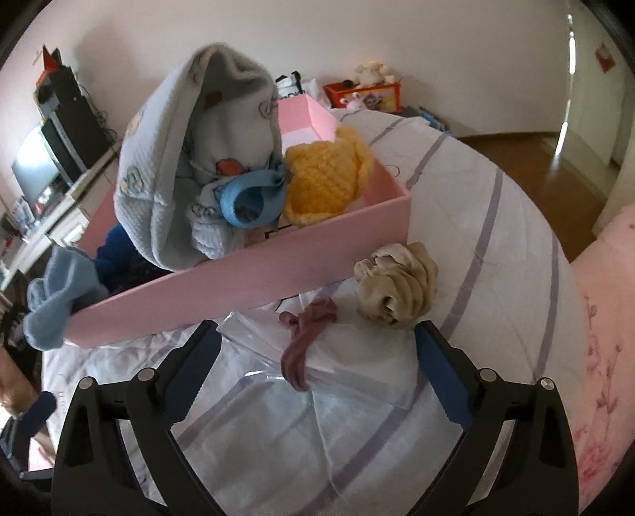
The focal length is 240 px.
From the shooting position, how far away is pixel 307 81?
94.8cm

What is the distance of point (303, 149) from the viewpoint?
9.4 cm

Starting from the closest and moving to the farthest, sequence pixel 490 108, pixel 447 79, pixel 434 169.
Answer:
pixel 434 169
pixel 447 79
pixel 490 108

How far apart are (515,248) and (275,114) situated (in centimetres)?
16.4

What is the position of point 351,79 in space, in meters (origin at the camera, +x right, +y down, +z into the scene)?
(0.195, -0.953, 1.065)

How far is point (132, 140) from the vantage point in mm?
61

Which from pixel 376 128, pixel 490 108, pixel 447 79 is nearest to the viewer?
pixel 376 128

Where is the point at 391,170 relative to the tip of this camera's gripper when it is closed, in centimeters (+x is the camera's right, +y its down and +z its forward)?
(6.6, -11.1, 6.8)

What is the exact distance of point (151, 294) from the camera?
0.360 ft

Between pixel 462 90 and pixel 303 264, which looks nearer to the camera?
pixel 303 264

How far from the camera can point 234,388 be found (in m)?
0.108

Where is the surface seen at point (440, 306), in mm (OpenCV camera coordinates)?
(66, 26, 114)

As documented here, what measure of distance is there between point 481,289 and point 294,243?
0.345 feet

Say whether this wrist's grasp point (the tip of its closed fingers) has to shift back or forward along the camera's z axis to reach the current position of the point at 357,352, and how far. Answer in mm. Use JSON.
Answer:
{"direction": "back", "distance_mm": 38}

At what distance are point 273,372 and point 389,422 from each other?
61mm

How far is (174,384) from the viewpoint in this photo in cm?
6.2

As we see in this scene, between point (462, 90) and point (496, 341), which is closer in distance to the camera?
point (496, 341)

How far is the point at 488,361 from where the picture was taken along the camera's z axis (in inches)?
3.51

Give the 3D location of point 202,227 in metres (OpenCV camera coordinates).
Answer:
(-0.041, -0.011, 0.083)

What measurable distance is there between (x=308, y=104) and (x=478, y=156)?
20.8cm

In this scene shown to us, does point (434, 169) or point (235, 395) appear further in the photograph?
point (434, 169)

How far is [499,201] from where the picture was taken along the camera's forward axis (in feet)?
0.492

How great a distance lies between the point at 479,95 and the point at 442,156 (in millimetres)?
1849

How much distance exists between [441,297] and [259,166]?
0.109 m

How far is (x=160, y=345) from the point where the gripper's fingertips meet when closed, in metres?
0.107

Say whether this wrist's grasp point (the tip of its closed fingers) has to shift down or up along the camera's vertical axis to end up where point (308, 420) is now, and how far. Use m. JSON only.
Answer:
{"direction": "down", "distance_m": 0.038}

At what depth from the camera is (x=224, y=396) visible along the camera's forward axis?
0.348 feet
